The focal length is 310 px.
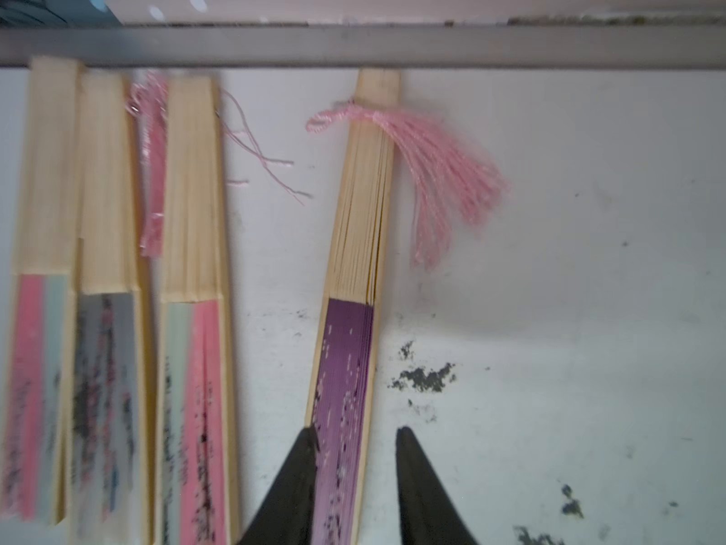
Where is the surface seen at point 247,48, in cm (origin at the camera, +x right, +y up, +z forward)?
(-6.3, 11.4, 16.4)

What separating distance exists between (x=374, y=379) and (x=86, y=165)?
0.166 meters

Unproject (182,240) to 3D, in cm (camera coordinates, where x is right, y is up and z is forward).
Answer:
(-8.3, 1.4, 13.8)

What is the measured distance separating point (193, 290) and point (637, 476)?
0.683ft

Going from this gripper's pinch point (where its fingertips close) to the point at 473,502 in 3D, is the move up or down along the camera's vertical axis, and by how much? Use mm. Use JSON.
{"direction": "down", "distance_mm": 45}

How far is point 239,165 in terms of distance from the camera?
0.146 m

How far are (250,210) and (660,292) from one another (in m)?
0.189

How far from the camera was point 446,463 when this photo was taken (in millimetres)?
138

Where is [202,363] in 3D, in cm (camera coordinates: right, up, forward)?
(-7.2, -3.8, 13.5)

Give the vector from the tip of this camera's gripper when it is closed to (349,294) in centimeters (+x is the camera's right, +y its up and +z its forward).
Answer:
(-0.4, 4.1, 4.0)

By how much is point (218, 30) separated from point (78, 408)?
0.633 ft

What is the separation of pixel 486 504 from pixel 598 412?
62mm

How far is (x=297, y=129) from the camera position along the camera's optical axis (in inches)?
5.76

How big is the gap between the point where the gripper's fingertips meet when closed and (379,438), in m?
0.049

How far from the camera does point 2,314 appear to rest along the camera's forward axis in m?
0.149

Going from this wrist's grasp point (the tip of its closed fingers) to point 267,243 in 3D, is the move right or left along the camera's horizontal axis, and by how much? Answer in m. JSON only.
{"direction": "left", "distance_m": 0.044}

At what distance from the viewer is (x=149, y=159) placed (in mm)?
143

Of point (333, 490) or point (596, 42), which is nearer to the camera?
point (333, 490)

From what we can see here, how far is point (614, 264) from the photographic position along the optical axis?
14.0 cm

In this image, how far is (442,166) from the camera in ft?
0.463

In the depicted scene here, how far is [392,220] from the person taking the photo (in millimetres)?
143

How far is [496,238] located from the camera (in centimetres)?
14.3

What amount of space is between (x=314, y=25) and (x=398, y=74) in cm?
6.0
